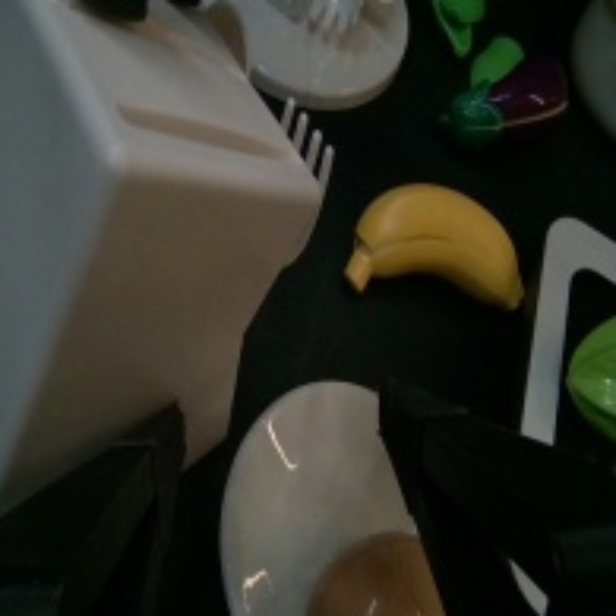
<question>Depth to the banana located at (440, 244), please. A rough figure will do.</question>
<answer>24 centimetres, roughly.</answer>
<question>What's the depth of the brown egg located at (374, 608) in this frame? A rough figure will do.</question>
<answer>The depth is 16 centimetres.</answer>
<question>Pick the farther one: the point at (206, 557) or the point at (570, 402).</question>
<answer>The point at (570, 402) is the farther one.</answer>
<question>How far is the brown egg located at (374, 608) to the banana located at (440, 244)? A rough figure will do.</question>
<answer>About 14 centimetres.</answer>
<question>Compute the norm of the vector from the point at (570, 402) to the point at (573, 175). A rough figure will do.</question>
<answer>Looks like 15 centimetres.</answer>
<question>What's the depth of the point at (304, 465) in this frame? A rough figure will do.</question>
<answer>About 20 centimetres.</answer>
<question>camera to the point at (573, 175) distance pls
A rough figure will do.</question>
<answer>Around 32 centimetres.</answer>
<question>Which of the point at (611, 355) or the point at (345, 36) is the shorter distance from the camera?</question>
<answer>Pretty sure it's the point at (611, 355).</answer>
